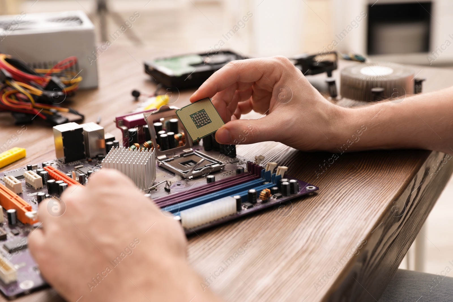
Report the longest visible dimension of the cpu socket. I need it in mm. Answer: ~89 mm
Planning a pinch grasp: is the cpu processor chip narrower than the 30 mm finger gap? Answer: No
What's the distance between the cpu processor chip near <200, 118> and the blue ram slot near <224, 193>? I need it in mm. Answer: ~100 mm
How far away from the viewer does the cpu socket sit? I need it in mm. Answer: ~731 mm
